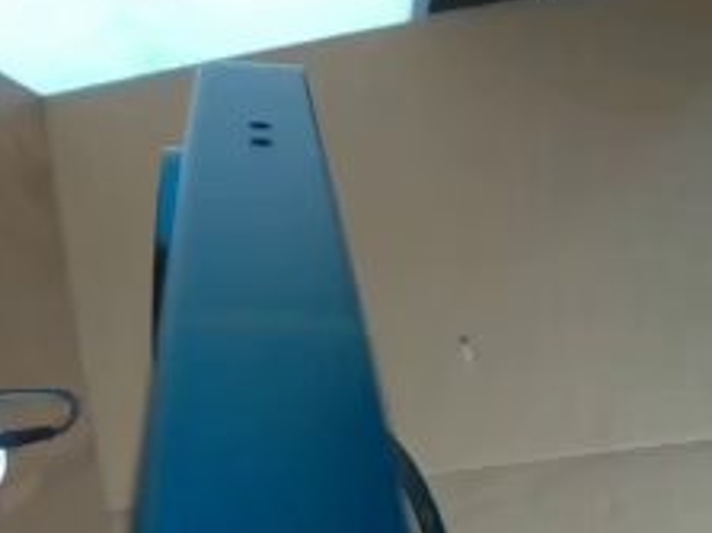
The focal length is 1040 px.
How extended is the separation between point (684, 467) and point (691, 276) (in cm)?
16.7

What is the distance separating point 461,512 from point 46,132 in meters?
0.529

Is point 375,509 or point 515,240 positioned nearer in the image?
point 375,509

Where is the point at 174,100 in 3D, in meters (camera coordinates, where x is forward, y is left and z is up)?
(0.982, 0.174, 0.156)

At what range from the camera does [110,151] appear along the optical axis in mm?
984

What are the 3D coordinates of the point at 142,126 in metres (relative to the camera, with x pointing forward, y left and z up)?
(0.983, 0.206, 0.134)

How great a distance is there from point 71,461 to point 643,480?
504 mm

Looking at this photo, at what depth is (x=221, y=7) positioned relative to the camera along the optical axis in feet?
2.713

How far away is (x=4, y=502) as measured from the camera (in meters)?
0.717

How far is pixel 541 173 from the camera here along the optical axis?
944 millimetres

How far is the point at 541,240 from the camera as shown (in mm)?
944

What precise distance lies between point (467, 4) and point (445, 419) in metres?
0.367

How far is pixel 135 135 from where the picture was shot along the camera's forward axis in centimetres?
98.3

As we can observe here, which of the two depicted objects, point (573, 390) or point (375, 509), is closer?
point (375, 509)

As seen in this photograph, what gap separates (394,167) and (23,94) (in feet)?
1.126

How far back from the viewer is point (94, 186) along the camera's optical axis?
0.985 metres

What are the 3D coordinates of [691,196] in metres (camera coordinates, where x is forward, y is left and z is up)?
(0.935, -0.279, 0.058)

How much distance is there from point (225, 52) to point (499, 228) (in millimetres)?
293

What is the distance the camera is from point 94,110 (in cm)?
98.6

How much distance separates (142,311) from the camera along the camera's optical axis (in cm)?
97.9
